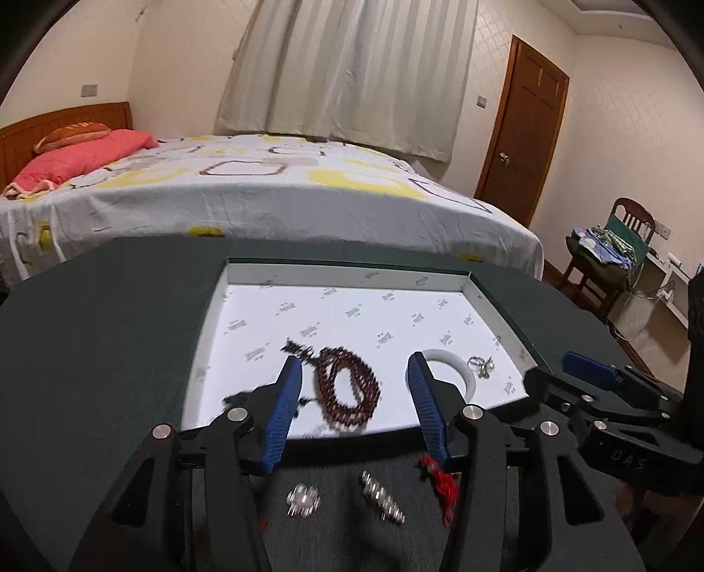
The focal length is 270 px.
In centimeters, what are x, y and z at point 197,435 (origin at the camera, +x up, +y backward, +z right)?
(-4.5, -6.7, -5.1)

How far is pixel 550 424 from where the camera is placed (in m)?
0.062

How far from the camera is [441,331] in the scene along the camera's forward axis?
297mm

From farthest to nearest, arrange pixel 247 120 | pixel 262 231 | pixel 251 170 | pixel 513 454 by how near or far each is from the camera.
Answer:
1. pixel 247 120
2. pixel 251 170
3. pixel 262 231
4. pixel 513 454

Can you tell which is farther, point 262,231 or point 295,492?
point 262,231

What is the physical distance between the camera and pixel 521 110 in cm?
155.8

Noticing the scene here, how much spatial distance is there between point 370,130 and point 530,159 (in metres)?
1.514

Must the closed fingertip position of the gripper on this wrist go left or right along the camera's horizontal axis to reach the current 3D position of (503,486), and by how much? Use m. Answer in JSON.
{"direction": "right", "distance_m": 0.036}

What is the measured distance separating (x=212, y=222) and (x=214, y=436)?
0.483 m

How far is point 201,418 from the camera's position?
160mm

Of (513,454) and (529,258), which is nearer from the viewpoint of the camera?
(513,454)

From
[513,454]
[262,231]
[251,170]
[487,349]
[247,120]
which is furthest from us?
[247,120]

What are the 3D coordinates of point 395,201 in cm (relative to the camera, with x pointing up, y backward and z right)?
(18.2, -50.7, 7.9)

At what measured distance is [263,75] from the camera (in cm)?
123.9

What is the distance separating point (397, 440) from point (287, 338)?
0.138 metres

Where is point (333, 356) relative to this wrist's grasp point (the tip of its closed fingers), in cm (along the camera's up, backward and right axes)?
(-1.9, -10.0, -1.9)

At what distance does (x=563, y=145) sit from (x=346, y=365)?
290.6 cm

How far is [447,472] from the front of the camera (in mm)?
63

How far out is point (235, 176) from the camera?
499mm

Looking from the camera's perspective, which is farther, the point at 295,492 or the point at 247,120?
the point at 247,120

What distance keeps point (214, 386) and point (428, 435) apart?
0.176 metres

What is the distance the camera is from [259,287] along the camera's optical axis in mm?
302

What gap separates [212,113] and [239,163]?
4.269 feet

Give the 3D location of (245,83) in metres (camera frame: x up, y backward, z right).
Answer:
(1.361, -1.237, -0.714)

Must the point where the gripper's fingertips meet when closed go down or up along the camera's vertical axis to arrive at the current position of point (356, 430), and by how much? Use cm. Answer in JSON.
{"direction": "down", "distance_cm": 6.6}

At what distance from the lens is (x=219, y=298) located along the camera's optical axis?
0.837 feet

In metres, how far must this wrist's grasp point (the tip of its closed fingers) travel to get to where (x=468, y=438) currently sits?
0.072
